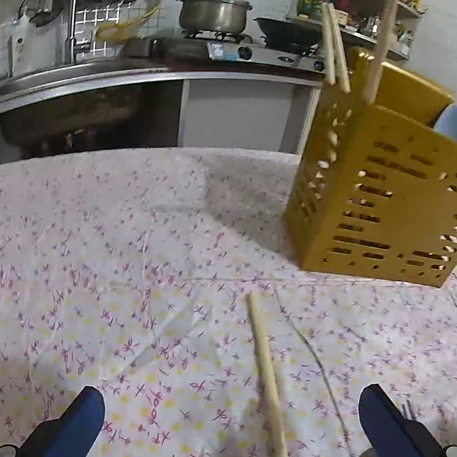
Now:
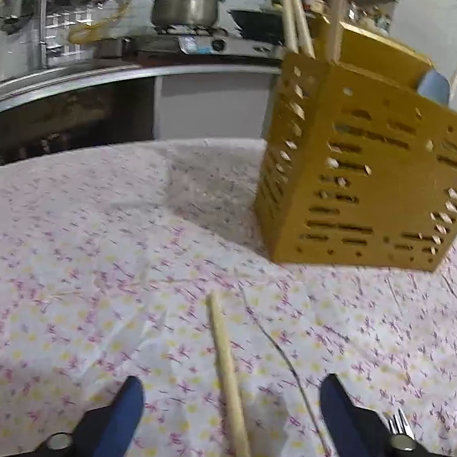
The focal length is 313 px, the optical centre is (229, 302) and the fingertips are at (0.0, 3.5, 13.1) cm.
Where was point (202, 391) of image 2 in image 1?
[243, 375]
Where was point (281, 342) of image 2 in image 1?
[309, 338]
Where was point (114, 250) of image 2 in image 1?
[163, 248]
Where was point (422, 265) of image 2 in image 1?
[430, 280]
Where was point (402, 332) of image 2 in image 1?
[410, 337]
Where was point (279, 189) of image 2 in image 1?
[312, 205]
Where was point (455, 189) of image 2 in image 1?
out of view
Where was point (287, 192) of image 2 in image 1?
[320, 210]
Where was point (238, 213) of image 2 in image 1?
[271, 223]
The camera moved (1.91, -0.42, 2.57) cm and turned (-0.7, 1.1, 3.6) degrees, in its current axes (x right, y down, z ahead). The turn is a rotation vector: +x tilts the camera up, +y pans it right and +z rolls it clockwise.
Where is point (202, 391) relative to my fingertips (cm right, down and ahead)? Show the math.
In image 1: (243, 375)
Lens distortion: small
Corrected for the turn = (243, 375) rotated by (0.7, -1.1, -3.6) degrees = (241, 370)
Parallax in x = 241 − 202 = 39 px
Pixels from centre = 241 − 229 = 12 px
Depth = (focal length × move right − pixels from centre × move ahead) ÷ parallax = (313 × 1.91 − 12 × 2.57) ÷ 39 = (597.83 − 30.84) ÷ 39 = 566.99 ÷ 39 = 14.5 cm
Right of the camera ≈ -1.3 cm
Down from the camera ≈ 4.3 cm
From the fingertips = (right, down, depth) − fingertips = (-1.3, 4.3, 14.5) − (0.0, 3.5, 13.1) = (-1.3, 0.8, 1.4) cm
Would closing now pinch that exact spot? maybe
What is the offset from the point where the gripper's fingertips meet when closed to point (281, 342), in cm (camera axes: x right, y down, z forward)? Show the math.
In image 1: (309, 338)
Lens distortion: small
Corrected for the turn = (309, 338) rotated by (0.7, -1.1, -3.6) degrees = (305, 329)
Parallax in x = 305 − 281 = 24 px
Pixels from centre = 305 − 229 = 76 px
Depth = (focal length × move right − pixels from centre × move ahead) ÷ parallax = (313 × 1.91 − 76 × 2.57) ÷ 24 = (597.83 − 195.32) ÷ 24 = 402.51 ÷ 24 = 16.8 cm
Right of the camera = (x − centre x) × depth ÷ focal length = (281 − 229) × 16.8 ÷ 313 = 2.8 cm
Down from the camera = (y − centre y) × depth ÷ focal length = (342 − 302) × 16.8 ÷ 313 = 2.1 cm
From the fingertips = (right, down, depth) − fingertips = (2.8, 2.1, 16.8) − (0.0, 3.5, 13.1) = (2.8, -1.4, 3.7) cm
Would closing now pinch that exact spot? no
